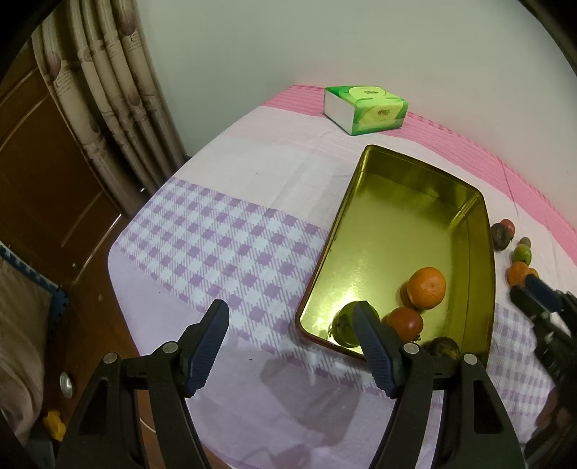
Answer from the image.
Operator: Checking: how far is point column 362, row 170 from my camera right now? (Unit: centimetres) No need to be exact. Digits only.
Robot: 27
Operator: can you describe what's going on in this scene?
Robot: a table covered with checked and pink-striped cloth has a shiny gold-green tray on it, with a few round fruits inside and more fruits off to the right. black gripper fingers reach in from the bottom, and another dark robotic gripper is at the right edge. there's a curtain and brown wood off to the left.
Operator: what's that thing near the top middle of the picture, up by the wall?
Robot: it's a green and white box that looks like a tissue pack.
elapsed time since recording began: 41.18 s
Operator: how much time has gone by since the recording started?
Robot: 41.18 s
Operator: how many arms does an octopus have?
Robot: eight arms
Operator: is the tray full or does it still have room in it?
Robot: it still has plenty of room, with just a few round fruits at the near end.
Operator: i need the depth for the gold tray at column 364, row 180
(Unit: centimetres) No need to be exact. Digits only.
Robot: 27
